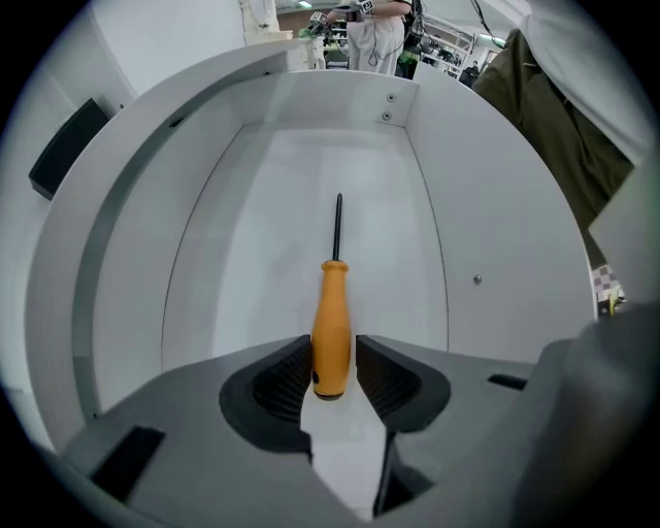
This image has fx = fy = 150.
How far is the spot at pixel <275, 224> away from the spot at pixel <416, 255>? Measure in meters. About 0.133 m.
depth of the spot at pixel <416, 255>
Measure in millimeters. 132 mm from the camera.
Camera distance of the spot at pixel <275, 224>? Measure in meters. Estimated at 0.139 m.
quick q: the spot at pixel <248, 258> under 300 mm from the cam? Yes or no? yes
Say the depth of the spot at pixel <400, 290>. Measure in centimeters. 12.3 cm or so.
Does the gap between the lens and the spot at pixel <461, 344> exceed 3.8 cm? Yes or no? yes
